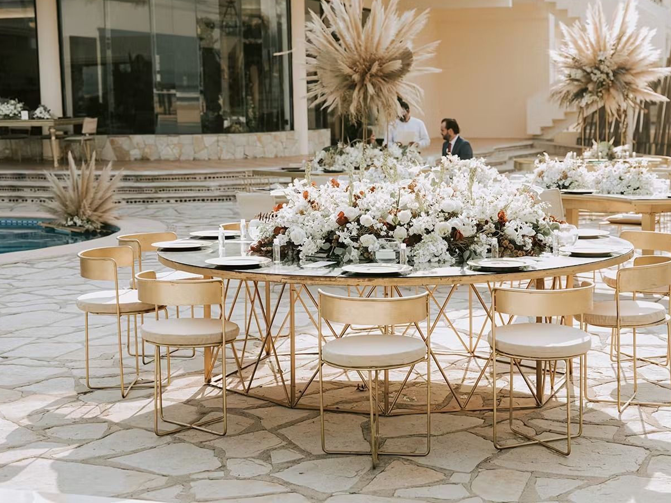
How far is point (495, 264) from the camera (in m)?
4.477
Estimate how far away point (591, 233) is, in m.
5.535
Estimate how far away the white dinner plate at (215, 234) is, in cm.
581.2
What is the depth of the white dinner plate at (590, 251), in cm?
485.7
